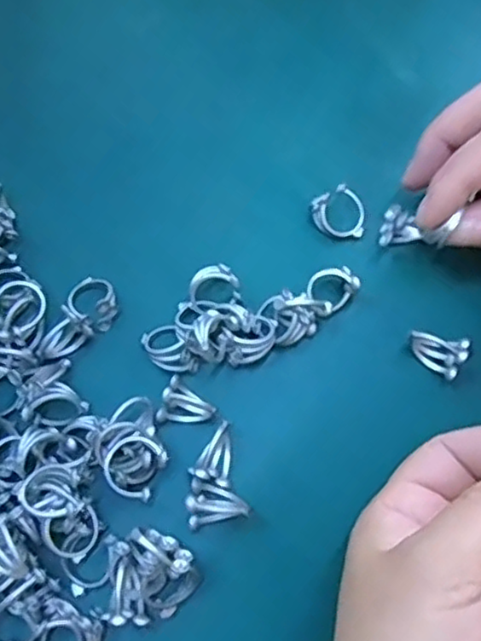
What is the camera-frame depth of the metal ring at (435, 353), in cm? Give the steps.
Edge pixels: (408, 347), (471, 347)
True size across the view ≈ 2.6 cm
Size in pixels = 471 − 408 = 63 px
Focal length ≈ 660 px
Distance = focal length × true size / size in pixels = 660 × 2.6 / 63 = 27.2 cm
